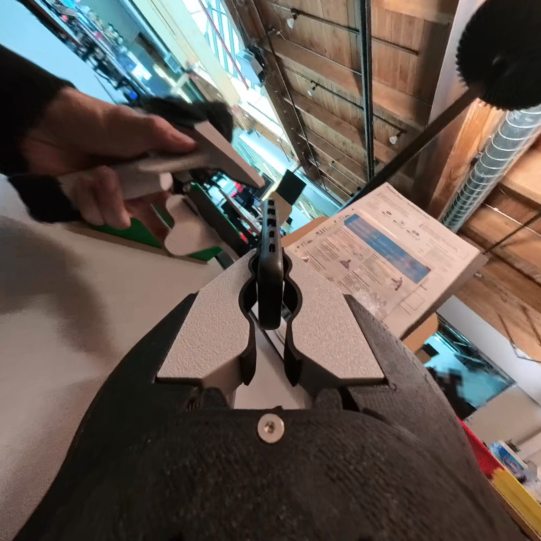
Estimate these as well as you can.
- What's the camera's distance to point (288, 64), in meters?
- Point (288, 64) sits about 4.883 meters away.
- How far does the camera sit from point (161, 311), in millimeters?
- About 292 millimeters.
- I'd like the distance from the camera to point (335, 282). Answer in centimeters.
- Maybe 47.3 centimeters.
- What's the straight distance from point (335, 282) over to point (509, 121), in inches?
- Somewhere around 93.0 inches.
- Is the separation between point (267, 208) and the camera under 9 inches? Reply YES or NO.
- YES
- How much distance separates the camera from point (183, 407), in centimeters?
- Looks like 5.7 centimeters.
